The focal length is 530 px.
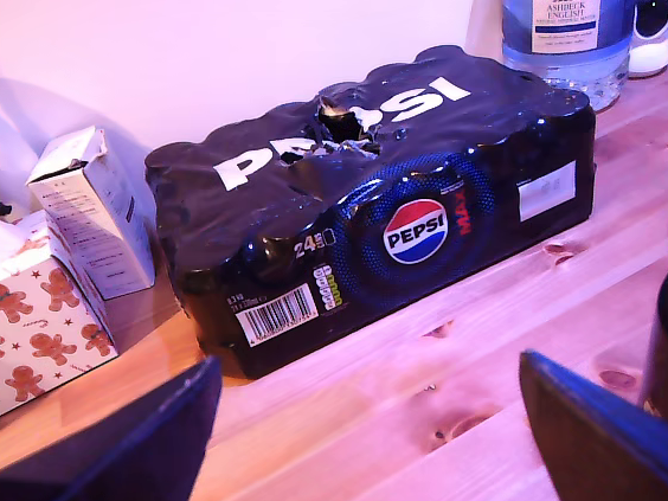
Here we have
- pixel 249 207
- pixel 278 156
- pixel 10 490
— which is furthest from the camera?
pixel 278 156

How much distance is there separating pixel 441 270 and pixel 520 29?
343mm

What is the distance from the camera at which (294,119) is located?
56.8 cm

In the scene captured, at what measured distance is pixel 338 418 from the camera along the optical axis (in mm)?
403

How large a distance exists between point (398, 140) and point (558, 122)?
5.30 inches

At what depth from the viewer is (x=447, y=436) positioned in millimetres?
372

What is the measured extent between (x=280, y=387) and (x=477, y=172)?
9.47 inches

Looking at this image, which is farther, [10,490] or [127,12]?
[127,12]

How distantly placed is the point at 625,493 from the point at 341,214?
0.34 m

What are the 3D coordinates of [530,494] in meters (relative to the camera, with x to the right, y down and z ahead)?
(0.121, 0.151, 0.330)

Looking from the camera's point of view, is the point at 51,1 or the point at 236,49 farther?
the point at 236,49

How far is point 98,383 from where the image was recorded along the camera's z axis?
0.49m

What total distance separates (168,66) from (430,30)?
0.32 m

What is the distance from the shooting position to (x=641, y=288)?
43.6cm

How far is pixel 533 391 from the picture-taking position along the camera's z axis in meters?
0.12

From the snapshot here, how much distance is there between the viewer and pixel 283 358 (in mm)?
448

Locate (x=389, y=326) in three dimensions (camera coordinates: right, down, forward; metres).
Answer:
(0.048, 0.066, 0.464)

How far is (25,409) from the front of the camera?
48.2 centimetres

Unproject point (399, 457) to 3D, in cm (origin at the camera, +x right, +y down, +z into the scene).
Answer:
(4.5, 14.3, 36.8)

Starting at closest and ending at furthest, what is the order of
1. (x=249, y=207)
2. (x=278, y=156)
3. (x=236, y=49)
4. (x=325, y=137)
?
(x=249, y=207) < (x=278, y=156) < (x=325, y=137) < (x=236, y=49)

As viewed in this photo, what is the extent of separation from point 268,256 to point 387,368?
5.22 inches

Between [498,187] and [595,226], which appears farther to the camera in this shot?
[595,226]

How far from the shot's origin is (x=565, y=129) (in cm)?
45.2
